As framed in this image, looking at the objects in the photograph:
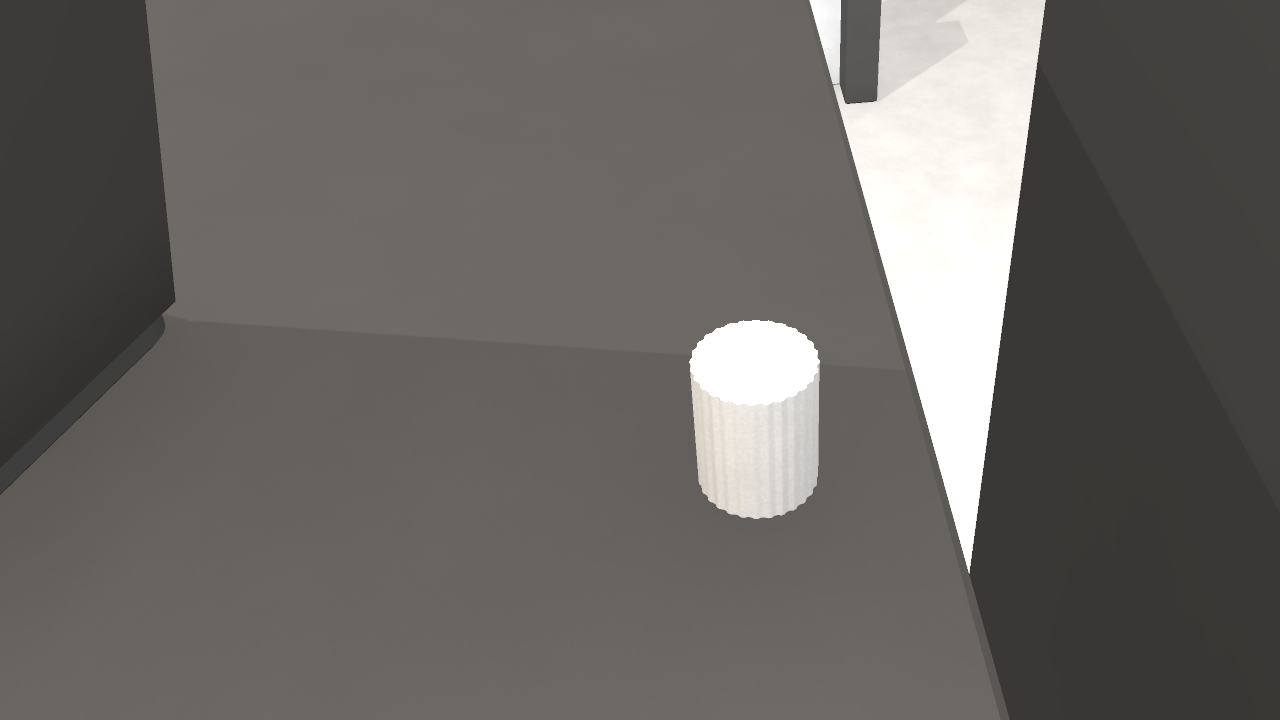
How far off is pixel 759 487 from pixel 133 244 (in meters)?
0.147

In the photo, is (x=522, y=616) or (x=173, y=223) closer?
(x=522, y=616)

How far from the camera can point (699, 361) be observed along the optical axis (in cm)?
24.1

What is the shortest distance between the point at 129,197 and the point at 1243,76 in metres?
0.392

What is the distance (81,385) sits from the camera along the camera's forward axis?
285mm

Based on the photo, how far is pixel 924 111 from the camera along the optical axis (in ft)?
6.620

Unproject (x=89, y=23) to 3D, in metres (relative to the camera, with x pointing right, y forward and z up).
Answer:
(-0.101, 0.234, 0.062)

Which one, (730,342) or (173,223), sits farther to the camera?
(173,223)

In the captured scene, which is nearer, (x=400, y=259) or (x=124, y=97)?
(x=124, y=97)

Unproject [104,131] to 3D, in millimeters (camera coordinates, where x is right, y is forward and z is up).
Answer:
(-106, 253, 45)

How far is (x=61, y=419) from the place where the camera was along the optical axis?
28.3 cm

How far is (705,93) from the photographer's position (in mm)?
377

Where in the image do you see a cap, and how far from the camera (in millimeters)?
(756, 417), 233 millimeters

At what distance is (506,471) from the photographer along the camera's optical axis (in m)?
0.267

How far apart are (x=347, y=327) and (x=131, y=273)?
0.163 ft

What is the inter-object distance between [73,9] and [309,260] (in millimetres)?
109

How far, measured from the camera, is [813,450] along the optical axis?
0.816 feet

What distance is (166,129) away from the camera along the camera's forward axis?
1.271 ft
